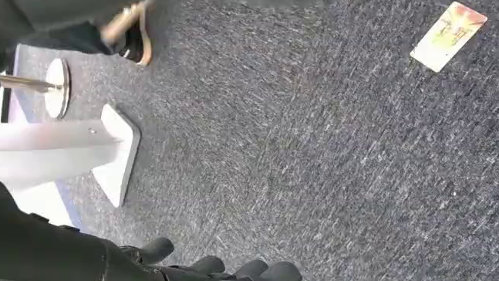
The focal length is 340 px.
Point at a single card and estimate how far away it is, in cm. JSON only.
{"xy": [449, 35], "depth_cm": 55.6}
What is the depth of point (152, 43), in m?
1.195
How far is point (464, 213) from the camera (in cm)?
54.7
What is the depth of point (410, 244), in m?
0.607
